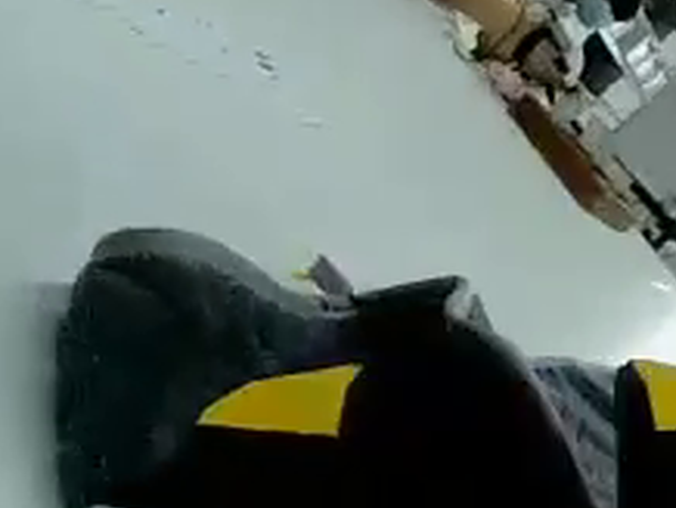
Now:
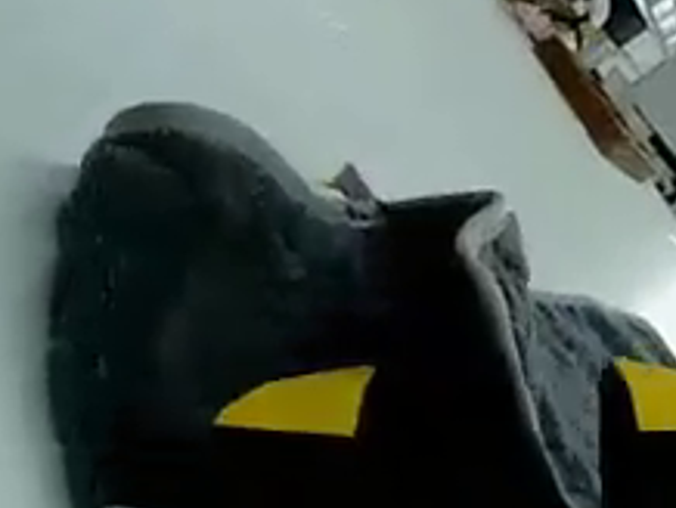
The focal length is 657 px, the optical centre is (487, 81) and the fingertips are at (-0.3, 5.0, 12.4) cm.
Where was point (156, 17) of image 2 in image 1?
[133, 135]
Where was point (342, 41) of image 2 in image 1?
[317, 136]
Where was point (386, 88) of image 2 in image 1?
[362, 176]
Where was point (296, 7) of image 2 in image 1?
[266, 104]
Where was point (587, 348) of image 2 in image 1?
[568, 403]
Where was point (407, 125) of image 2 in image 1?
[382, 207]
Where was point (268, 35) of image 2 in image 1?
[243, 140]
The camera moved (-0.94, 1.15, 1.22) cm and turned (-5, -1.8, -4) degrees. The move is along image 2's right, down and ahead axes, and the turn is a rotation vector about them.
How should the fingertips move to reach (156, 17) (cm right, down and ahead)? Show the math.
In image 1: (133, 135)
Lens distortion: too large to triangulate
Depth ≈ 18.8 cm
Right of the camera ≈ -10.5 cm
Down from the camera ≈ -2.0 cm
Offset = (right, down, depth) - fingertips = (-10.5, -2.0, 18.8) - (-0.3, 5.0, 12.4) = (-10.2, -7.0, 6.4) cm
Between the fingers? no
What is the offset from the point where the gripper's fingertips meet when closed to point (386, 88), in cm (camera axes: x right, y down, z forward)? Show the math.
In image 1: (362, 176)
Lens distortion: too large to triangulate
Depth ≈ 34.6 cm
Right of the camera = (x - centre x) · depth / focal length = (386 - 487) · 34.6 / 657 = -5.3 cm
Down from the camera = (y - centre y) · depth / focal length = (88 - 81) · 34.6 / 657 = 0.4 cm
Offset = (right, down, depth) - fingertips = (-5.3, 0.4, 34.6) - (-0.3, 5.0, 12.4) = (-5.0, -4.6, 22.2) cm
Between the fingers? no
